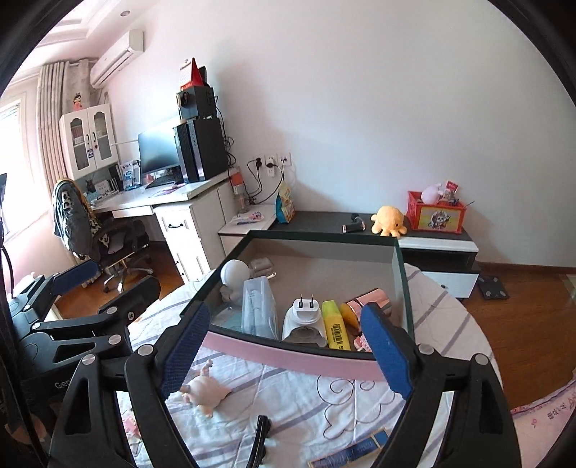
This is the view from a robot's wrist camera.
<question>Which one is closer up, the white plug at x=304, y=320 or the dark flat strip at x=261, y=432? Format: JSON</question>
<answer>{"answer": "dark flat strip"}</answer>
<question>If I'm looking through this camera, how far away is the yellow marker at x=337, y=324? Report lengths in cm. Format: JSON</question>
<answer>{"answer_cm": 26.4}</answer>
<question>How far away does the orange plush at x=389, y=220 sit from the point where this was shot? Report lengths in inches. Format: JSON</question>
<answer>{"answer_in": 40.4}</answer>
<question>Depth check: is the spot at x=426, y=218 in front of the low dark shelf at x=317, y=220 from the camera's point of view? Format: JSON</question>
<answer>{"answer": true}</answer>
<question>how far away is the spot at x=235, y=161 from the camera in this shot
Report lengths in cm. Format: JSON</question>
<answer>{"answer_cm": 142.2}</answer>
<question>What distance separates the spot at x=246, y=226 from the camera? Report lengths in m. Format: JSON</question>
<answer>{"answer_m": 1.259}</answer>
